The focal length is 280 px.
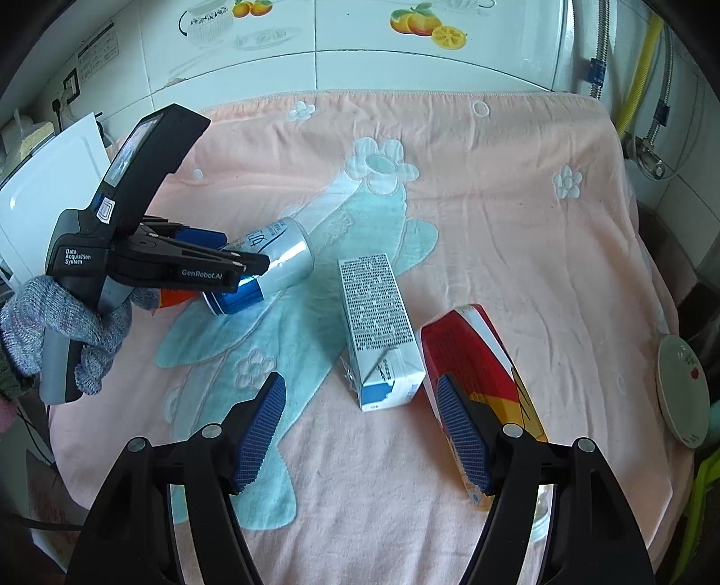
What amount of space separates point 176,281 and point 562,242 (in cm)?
40.0

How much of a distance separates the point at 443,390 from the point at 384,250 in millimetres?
234

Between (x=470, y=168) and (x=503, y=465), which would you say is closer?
(x=503, y=465)

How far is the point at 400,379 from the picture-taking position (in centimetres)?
16.1

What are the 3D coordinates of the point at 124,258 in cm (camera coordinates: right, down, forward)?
(-11.7, -2.4, 10.0)

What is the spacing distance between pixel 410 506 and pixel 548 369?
18.3cm

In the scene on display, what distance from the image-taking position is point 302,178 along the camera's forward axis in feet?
1.266

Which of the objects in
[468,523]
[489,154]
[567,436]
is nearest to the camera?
[468,523]

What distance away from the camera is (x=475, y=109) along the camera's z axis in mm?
266

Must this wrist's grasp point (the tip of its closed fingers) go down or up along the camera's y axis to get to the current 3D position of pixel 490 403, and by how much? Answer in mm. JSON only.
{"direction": "down", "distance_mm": 22}

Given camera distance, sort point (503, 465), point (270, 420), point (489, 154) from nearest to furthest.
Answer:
point (503, 465) < point (270, 420) < point (489, 154)

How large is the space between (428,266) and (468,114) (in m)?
0.210

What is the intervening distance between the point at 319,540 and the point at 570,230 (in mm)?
419

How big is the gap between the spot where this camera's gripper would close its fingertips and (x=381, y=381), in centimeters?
3.4

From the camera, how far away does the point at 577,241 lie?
10.57 inches

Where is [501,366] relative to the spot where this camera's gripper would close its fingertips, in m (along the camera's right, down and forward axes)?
(0.089, 0.001, 0.026)

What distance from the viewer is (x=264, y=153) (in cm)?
35.3

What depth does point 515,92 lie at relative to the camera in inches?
9.45

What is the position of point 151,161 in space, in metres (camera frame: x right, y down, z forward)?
(-0.109, -0.076, 0.100)

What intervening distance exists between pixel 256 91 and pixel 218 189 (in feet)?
0.594

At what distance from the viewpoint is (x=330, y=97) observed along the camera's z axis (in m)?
0.304

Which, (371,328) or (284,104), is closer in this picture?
(371,328)

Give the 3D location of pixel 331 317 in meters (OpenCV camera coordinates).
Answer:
(-0.026, 0.011, 0.263)

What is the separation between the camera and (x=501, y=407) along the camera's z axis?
0.141 meters

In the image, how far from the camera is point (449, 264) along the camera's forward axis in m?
0.308

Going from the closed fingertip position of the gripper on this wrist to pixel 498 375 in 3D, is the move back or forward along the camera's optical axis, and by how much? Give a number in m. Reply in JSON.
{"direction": "forward", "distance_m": 0.022}

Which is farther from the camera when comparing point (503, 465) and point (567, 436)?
point (567, 436)
